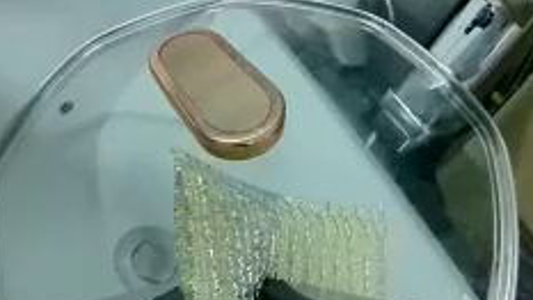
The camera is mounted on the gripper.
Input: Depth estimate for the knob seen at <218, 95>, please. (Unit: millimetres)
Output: about 132 millimetres
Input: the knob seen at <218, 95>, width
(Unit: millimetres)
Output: about 36 millimetres
